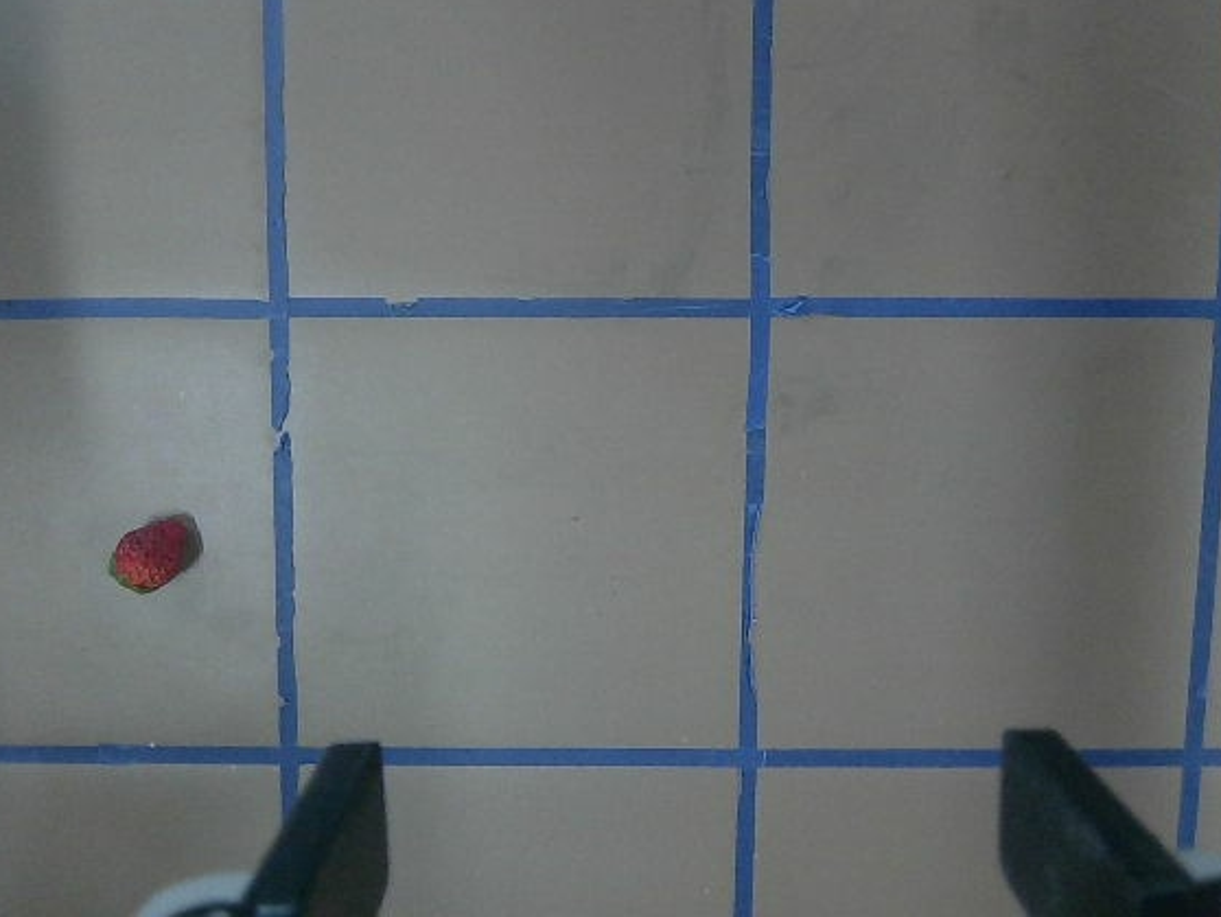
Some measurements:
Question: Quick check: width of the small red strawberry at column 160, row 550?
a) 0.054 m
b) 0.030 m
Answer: b)

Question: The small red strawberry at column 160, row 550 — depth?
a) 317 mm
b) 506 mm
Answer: b)

